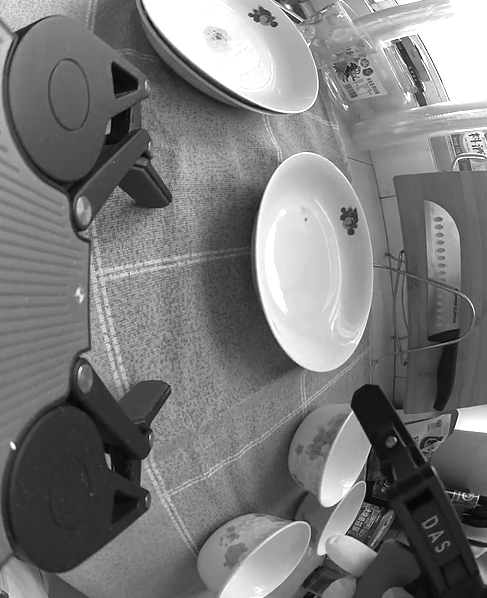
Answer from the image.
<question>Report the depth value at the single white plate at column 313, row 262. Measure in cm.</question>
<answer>Estimated at 25.4 cm.</answer>
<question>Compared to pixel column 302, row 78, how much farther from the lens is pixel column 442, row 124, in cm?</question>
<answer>Pixel column 442, row 124 is 5.4 cm farther back.</answer>
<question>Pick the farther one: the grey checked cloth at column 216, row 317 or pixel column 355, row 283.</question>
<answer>Pixel column 355, row 283, I'd say.</answer>
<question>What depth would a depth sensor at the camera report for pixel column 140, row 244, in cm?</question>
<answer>It's about 14.6 cm away.</answer>
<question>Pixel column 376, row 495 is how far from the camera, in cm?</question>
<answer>41.7 cm from the camera.</answer>
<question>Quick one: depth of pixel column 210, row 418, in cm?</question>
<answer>Its depth is about 18.0 cm.</answer>
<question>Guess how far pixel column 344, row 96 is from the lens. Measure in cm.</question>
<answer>Looks like 30.1 cm.</answer>
